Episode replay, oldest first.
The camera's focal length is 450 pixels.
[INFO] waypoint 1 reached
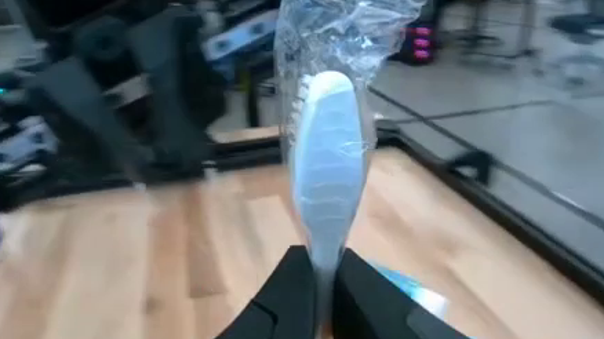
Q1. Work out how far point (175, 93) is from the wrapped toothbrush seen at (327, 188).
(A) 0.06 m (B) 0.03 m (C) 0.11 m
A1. (C) 0.11 m

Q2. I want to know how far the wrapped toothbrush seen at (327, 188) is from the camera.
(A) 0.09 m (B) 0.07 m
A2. (A) 0.09 m

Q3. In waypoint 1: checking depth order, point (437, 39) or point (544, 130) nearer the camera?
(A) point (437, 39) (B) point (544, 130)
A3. (B) point (544, 130)

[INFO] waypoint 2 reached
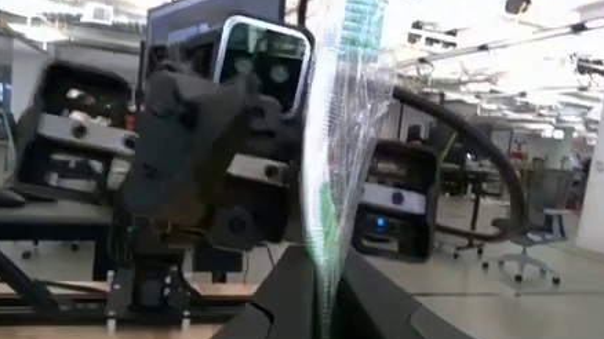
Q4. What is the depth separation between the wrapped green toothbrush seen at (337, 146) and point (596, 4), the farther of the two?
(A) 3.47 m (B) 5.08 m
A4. (B) 5.08 m

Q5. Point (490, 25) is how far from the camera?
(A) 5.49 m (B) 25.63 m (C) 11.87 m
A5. (A) 5.49 m

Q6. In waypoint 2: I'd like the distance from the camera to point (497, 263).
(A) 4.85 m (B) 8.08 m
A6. (A) 4.85 m

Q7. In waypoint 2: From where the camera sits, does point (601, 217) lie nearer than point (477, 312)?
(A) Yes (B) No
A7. (B) No

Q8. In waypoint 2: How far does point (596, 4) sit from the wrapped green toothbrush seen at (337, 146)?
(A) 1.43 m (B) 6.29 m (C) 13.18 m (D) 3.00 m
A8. (B) 6.29 m

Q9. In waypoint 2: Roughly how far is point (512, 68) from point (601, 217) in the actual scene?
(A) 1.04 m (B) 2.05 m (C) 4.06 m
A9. (B) 2.05 m

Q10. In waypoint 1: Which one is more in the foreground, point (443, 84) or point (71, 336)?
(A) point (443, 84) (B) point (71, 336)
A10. (B) point (71, 336)

